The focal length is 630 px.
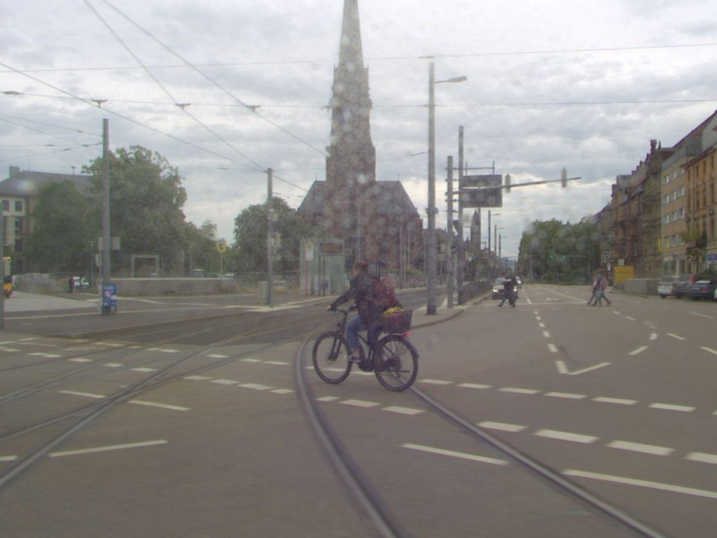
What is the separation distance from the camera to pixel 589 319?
67.0ft

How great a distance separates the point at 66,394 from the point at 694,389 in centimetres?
814

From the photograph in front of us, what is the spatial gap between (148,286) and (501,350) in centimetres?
4347

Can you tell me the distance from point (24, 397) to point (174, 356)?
419 cm

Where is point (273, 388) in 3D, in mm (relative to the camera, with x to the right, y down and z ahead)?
(-1140, 1563, 8741)

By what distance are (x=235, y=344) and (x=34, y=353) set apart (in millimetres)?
3871

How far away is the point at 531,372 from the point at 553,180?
21.1m

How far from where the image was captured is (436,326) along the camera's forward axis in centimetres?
1888

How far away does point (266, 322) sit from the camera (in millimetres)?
21688

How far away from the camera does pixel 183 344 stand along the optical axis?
577 inches

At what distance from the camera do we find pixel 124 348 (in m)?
13.9

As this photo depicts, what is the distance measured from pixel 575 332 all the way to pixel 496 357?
5561 mm

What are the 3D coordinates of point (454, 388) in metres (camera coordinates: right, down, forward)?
(1.32, 1.55, 8.51)

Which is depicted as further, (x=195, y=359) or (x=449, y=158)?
(x=449, y=158)

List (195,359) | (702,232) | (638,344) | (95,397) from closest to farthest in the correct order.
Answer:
1. (95,397)
2. (195,359)
3. (638,344)
4. (702,232)

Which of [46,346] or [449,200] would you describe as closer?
[46,346]

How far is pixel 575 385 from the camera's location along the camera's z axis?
8383mm

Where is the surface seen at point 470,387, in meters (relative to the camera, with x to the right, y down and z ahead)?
(1.55, 1.56, 8.62)

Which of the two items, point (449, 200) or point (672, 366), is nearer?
point (672, 366)

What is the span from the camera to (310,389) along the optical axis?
8.83m

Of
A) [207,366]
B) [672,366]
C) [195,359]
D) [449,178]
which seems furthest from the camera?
[449,178]

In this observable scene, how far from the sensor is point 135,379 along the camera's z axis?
9.73 metres

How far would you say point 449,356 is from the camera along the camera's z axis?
11953mm
